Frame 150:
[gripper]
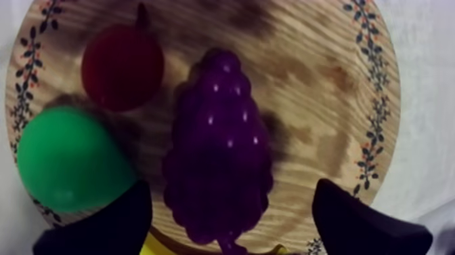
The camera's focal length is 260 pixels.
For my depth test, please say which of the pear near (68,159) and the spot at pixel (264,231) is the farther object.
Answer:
spot at pixel (264,231)
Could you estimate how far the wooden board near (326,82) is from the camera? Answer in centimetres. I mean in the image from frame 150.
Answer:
18
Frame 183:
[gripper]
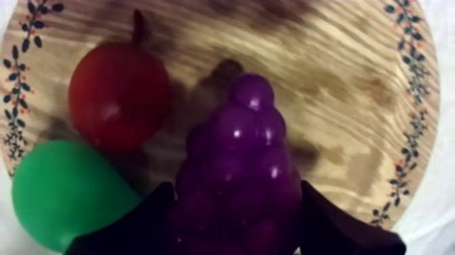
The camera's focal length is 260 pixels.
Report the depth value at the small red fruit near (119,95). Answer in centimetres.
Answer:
10
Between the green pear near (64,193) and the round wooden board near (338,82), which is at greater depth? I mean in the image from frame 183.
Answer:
round wooden board
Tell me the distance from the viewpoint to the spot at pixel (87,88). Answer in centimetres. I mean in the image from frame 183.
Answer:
10
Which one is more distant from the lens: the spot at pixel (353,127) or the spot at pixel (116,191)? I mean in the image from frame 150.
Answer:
spot at pixel (353,127)
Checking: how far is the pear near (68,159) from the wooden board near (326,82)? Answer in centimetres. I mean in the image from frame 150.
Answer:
18
